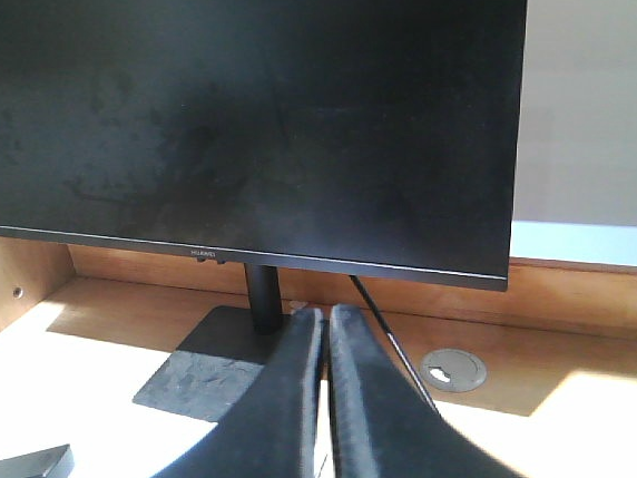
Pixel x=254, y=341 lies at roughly 0.65 meters from the camera.
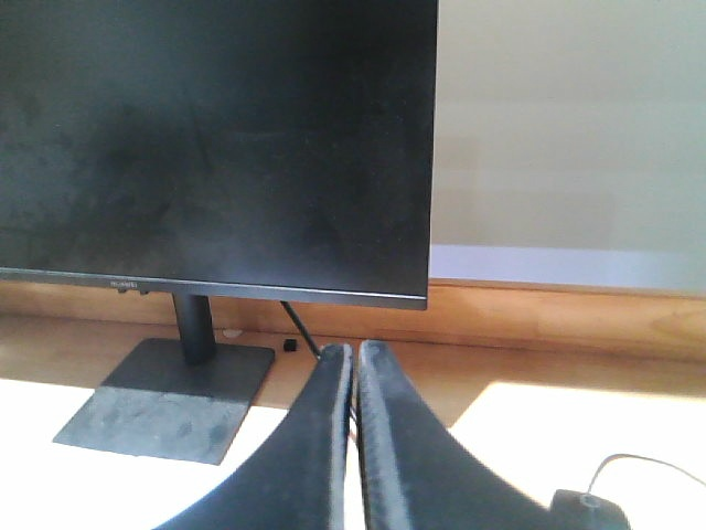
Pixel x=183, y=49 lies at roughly 0.40 meters from the camera.
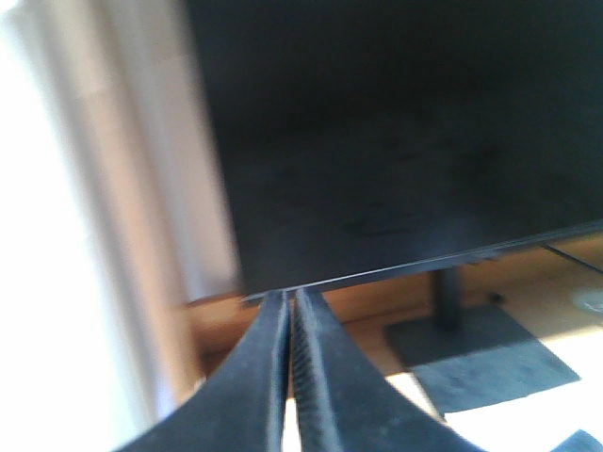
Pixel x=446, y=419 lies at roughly 0.50 meters from the camera.
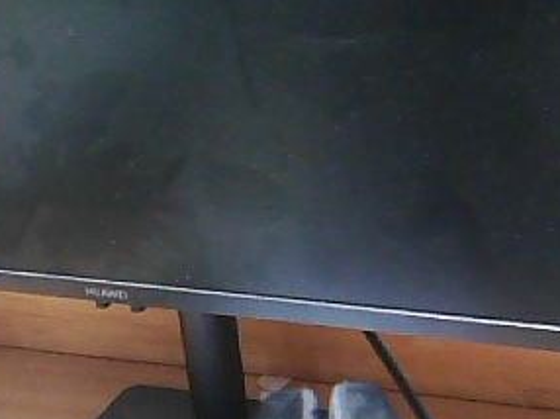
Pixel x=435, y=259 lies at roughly 0.45 meters from the camera.
